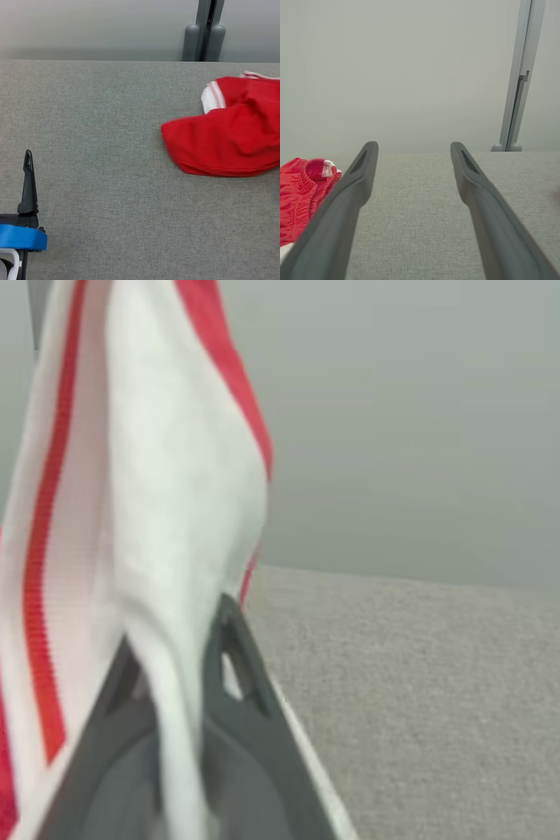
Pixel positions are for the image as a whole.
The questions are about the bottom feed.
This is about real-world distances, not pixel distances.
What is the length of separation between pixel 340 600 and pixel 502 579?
37.1cm

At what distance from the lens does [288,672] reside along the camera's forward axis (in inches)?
10.56

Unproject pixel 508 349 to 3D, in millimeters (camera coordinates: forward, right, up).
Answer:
(516, 164, 154)

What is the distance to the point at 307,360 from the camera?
520 mm

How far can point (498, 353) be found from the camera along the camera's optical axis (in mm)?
517

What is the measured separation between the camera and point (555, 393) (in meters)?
0.536

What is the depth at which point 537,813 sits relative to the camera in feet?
0.764

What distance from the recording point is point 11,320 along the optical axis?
1.632 ft

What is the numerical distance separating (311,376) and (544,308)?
0.167m

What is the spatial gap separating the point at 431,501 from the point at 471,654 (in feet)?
1.039

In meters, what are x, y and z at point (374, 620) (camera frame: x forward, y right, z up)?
(0.308, 0.041, -0.027)

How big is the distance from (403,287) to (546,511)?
0.233m

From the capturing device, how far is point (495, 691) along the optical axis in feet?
0.913

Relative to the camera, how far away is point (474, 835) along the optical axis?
0.221m
